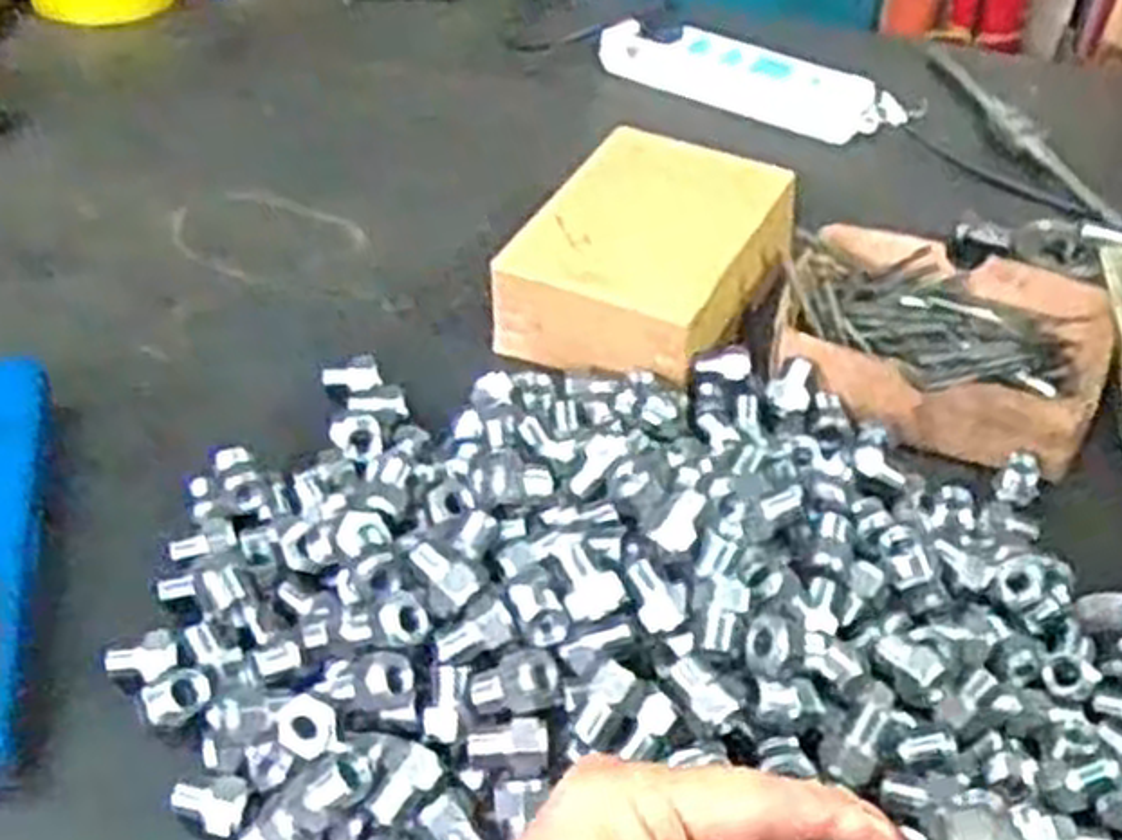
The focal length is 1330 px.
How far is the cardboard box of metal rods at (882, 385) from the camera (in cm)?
73.1
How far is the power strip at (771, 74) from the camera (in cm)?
97.2
